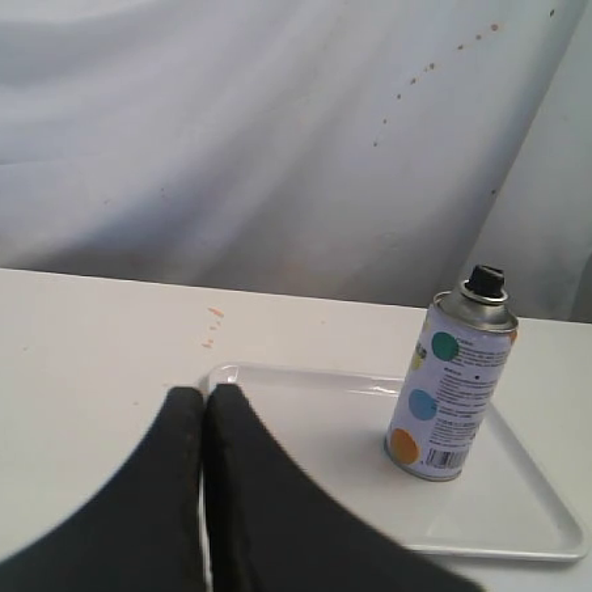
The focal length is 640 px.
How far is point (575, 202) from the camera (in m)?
0.863
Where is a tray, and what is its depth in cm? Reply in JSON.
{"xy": [500, 511], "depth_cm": 48.6}
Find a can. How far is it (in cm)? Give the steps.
Location: (469, 333)
Edges: (412, 472), (493, 268)
Size in pixels = √((493 − 412)² + (472 − 268)²) = 219 px
Physical size ≈ 17.1 cm
Depth = focal length × physical size / size in pixels = 640 × 17.1 / 219 = 50.0 cm
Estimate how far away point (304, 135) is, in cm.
87.3
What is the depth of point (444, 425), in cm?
48.7
